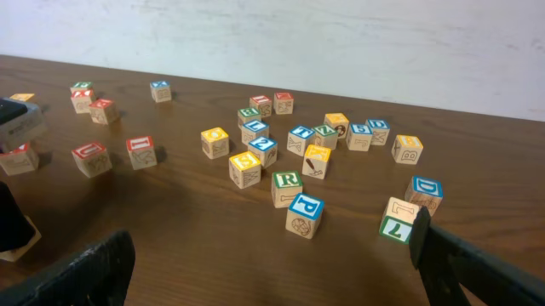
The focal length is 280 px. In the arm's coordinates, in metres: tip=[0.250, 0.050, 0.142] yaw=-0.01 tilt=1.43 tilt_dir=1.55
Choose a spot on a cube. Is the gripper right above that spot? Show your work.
Cube: pixel (303, 218)
Going straight down, the gripper lands: below the picture
Offset right in the picture ≈ 0.037 m
Offset up in the picture ≈ 0.133 m
Picture right, in the arm's axes = (cos(yaw), sin(yaw)) = (cos(-0.01), sin(-0.01)) = (1.000, -0.010)
Picture up, in the arm's axes = (-sin(yaw), cos(yaw)) = (0.010, 1.000)
Move = offset right × picture right + offset up × picture up = 0.037 × (1.000, -0.010) + 0.133 × (0.010, 1.000) = (0.038, 0.133) m
Target = tip + move = (0.250, 0.050) + (0.038, 0.133) = (0.288, 0.183) m
Length of the move = √(0.038² + 0.133²) = 0.138 m
Lined up (within 0.02 m)? 0.138 ≥ 0.02, so no
